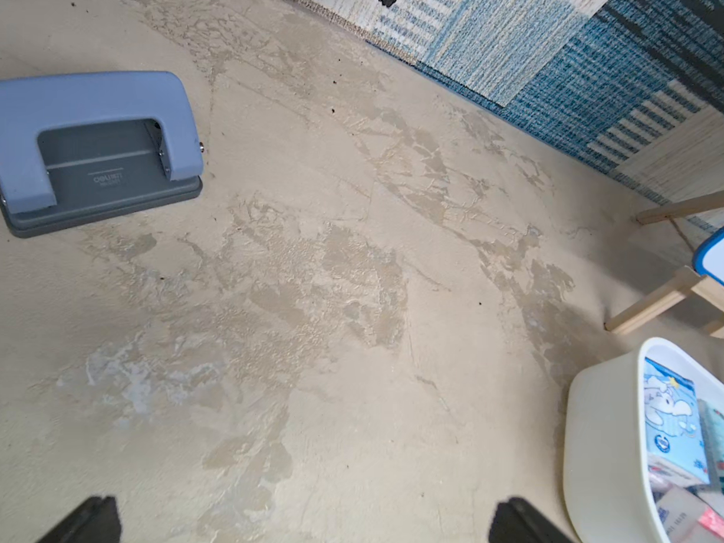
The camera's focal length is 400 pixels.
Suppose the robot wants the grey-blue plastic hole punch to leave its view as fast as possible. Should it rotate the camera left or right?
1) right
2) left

1

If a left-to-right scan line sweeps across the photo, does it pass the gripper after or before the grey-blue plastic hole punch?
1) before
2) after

2

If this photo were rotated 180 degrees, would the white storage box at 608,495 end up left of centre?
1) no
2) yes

2

